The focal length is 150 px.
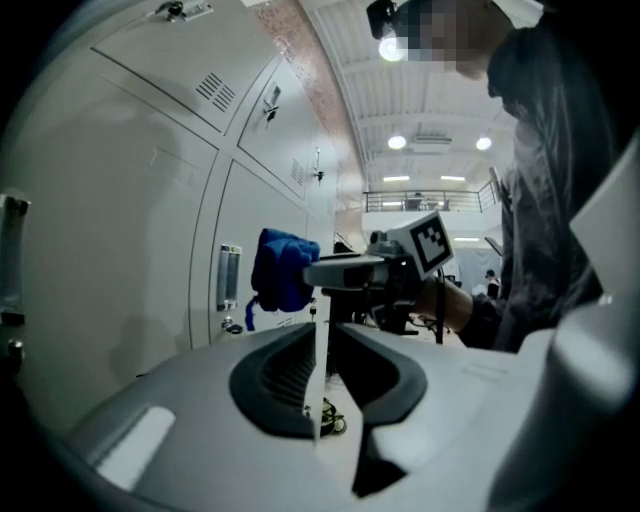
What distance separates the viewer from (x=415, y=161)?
12.186 ft

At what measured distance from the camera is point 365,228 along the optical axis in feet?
13.37

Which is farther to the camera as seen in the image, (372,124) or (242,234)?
(372,124)

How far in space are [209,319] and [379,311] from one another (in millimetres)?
242

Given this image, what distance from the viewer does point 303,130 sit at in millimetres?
421

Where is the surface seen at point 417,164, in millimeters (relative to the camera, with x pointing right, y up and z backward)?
(2958, 2795, -3760)

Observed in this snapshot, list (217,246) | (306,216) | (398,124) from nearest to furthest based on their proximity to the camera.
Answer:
(217,246) → (306,216) → (398,124)

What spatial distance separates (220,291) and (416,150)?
5.39 meters

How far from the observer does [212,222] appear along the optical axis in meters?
0.19

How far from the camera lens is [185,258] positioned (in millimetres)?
157

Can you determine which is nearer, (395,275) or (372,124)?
(395,275)

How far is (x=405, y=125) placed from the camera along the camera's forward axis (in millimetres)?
2944

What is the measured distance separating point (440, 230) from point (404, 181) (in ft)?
17.58

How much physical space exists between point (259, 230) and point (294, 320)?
0.894ft

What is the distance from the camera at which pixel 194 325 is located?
0.533 feet

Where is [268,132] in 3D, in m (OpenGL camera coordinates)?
(-0.120, 0.281, -0.278)

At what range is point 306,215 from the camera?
1.546ft

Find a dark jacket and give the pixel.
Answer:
[550, 200]
